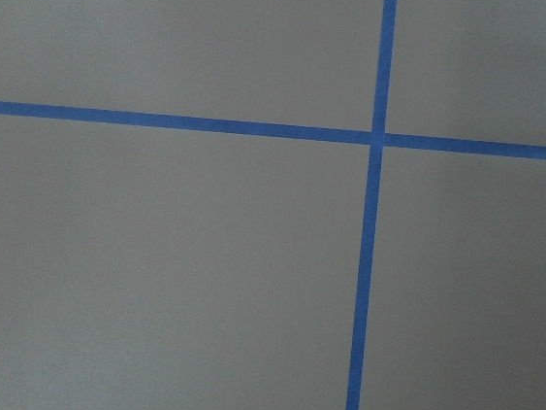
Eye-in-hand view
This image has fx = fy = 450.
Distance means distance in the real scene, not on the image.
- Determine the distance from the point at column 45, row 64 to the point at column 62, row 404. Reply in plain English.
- The point at column 62, row 404 lies at a distance from the point at column 45, row 64 of about 27.0 centimetres.
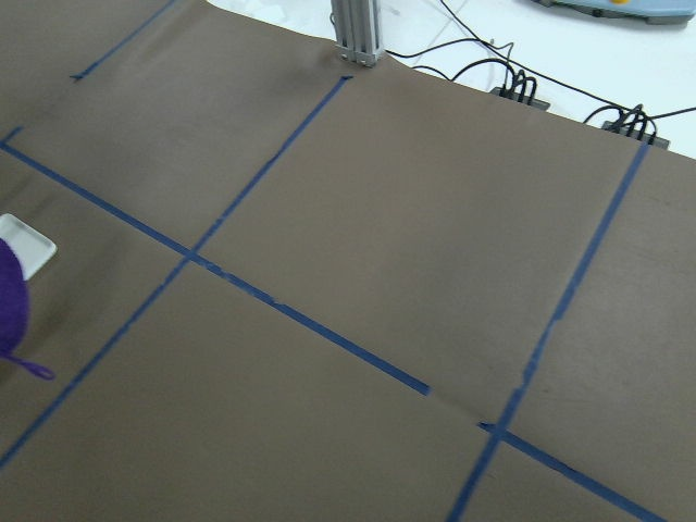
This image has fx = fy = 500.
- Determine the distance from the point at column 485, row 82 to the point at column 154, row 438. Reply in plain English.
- The point at column 154, row 438 lies at a distance from the point at column 485, row 82 of about 71.0 centimetres.
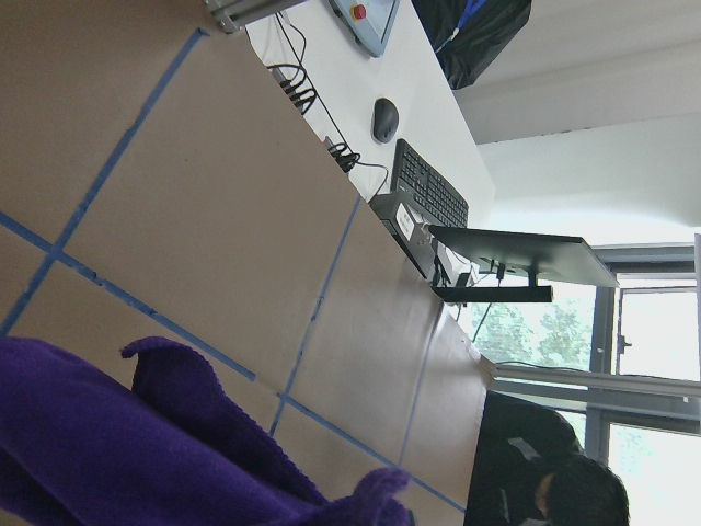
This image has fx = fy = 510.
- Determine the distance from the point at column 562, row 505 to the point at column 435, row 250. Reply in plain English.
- The point at column 435, row 250 lies at a distance from the point at column 562, row 505 of about 77.8 centimetres.
